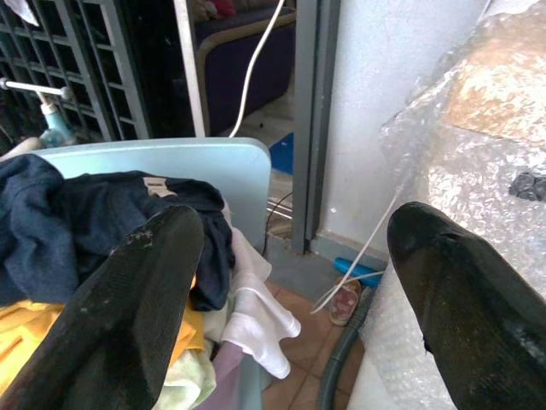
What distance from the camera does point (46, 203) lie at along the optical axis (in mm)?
244

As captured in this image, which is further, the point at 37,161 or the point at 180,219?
the point at 37,161

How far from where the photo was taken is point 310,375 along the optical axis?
852mm

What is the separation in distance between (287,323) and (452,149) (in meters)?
0.237

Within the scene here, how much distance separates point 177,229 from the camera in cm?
8.3

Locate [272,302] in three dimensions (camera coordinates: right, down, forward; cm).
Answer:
(-0.5, 10.4, 35.8)

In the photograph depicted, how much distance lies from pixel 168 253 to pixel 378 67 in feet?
2.529

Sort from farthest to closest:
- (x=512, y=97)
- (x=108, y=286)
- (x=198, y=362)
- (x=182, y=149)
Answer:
1. (x=182, y=149)
2. (x=198, y=362)
3. (x=512, y=97)
4. (x=108, y=286)

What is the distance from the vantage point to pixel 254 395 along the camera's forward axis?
52.4 cm

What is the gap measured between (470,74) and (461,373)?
19.7 cm

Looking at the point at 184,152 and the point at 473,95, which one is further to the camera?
the point at 184,152

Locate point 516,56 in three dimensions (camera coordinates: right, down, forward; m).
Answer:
(0.133, -0.080, 0.194)

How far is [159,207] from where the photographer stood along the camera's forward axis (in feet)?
1.022

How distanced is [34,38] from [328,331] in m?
1.217

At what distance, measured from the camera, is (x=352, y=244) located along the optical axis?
970 mm

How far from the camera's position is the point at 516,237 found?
0.218 metres

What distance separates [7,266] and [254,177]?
0.999 ft

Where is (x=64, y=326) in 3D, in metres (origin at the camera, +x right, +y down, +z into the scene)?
(-0.035, 0.021, 0.057)

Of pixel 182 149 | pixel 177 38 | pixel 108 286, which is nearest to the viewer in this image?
pixel 108 286

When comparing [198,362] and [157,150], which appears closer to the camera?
[198,362]

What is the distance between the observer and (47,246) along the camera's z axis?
23.7 cm

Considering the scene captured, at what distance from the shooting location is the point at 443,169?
9.40 inches

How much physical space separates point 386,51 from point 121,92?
0.847m
